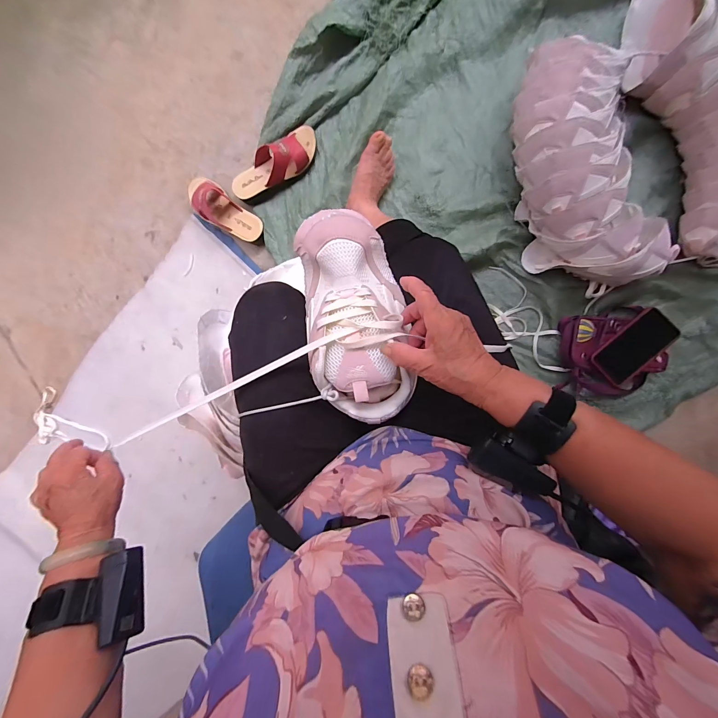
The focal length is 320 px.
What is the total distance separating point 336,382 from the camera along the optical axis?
359 millimetres

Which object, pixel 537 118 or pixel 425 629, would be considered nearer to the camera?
pixel 425 629

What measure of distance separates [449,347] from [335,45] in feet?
2.650

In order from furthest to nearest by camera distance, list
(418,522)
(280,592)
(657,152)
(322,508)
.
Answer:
(657,152), (322,508), (418,522), (280,592)

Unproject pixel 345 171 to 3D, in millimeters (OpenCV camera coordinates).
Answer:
(-31, -425, 732)

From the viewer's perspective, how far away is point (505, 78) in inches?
27.55

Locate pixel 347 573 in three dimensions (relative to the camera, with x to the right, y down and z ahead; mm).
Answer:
(-7, 136, 205)

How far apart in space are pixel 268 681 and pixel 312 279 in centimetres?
35.2

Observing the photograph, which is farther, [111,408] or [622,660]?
[111,408]

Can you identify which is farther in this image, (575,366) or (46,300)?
(46,300)

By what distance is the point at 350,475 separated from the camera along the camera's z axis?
329 mm

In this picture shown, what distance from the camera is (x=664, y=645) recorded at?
0.148m

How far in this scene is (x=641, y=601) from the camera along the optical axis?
0.551ft

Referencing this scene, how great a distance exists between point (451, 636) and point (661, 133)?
96.2cm

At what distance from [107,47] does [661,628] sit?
4.791 ft

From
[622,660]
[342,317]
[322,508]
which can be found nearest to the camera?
[622,660]

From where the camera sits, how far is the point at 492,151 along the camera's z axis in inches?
27.58

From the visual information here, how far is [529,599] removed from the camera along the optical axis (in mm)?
175

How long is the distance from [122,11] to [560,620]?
4.857 feet

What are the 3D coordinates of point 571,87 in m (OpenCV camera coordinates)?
(0.367, -0.469, 0.557)

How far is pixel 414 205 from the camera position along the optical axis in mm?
724

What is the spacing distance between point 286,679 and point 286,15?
1.166 meters

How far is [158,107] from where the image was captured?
2.692 feet
